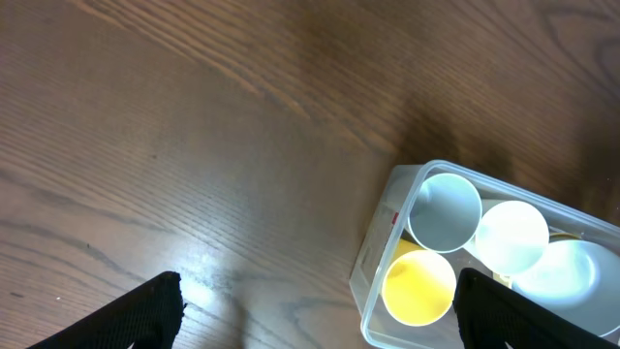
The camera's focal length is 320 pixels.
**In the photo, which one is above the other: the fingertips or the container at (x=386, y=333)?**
the fingertips

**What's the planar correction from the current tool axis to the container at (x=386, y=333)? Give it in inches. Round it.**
3 inches to the right / 8 inches down

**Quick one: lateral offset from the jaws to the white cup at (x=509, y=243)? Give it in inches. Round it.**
8 inches to the right

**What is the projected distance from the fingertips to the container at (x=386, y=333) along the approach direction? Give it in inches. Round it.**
6 inches

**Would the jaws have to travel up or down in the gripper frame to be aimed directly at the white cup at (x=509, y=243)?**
down

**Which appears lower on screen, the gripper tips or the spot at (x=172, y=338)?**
the spot at (x=172, y=338)

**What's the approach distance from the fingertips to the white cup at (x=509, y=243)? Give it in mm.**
184 millimetres

